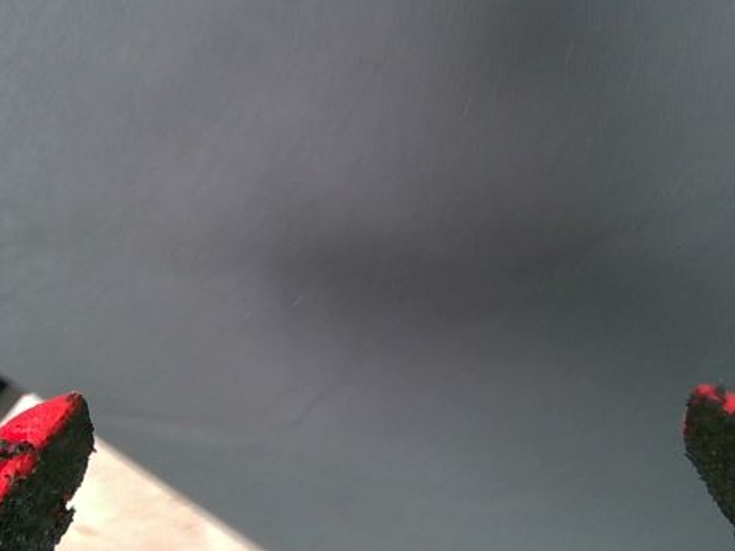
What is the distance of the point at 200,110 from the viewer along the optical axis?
6.21 inches

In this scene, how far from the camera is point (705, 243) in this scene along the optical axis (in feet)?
0.531

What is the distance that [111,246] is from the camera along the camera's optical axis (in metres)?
0.189

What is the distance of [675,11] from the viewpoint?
13.1cm

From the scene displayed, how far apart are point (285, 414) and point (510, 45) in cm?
14.5

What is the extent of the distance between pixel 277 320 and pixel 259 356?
0.061 feet

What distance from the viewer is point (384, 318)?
18.9cm

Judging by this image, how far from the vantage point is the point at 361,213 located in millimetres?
169

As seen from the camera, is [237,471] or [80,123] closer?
[80,123]

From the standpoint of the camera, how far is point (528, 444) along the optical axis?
0.694 feet

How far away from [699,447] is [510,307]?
0.285ft

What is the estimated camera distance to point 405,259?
176mm

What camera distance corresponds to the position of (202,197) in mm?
173

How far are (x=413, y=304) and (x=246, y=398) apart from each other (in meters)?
0.075

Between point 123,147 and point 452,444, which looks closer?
point 123,147

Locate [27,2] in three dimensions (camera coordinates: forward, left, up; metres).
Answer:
(0.147, 0.086, 0.069)

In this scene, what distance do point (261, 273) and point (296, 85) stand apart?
61 mm

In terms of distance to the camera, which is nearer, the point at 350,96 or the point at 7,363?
the point at 350,96

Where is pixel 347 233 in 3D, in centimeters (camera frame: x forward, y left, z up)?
(17.4, 0.6, 1.2)

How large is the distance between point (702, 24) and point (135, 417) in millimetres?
222

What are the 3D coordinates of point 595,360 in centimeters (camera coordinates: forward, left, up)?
(18.7, -6.8, -2.5)

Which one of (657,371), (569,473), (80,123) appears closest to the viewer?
(80,123)

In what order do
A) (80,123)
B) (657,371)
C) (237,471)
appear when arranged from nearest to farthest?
(80,123) < (657,371) < (237,471)
